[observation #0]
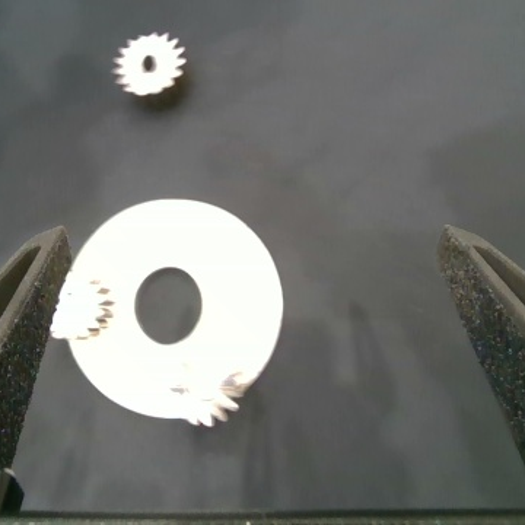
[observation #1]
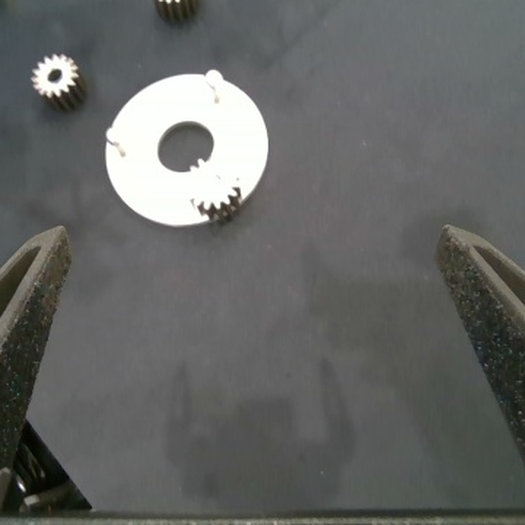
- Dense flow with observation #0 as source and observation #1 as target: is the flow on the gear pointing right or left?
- left
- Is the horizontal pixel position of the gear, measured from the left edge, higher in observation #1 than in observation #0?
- no
